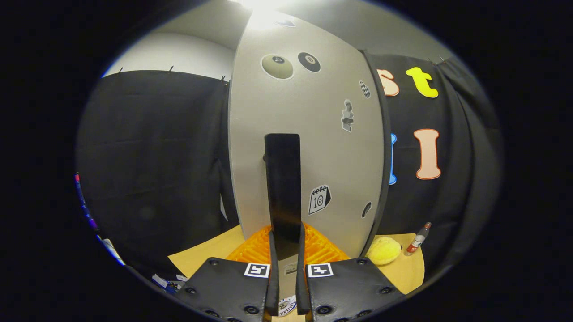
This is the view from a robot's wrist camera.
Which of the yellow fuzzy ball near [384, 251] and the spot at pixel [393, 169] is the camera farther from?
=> The spot at pixel [393, 169].
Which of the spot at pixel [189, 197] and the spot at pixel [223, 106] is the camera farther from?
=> The spot at pixel [223, 106].
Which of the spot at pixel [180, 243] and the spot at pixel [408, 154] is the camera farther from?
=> The spot at pixel [180, 243].
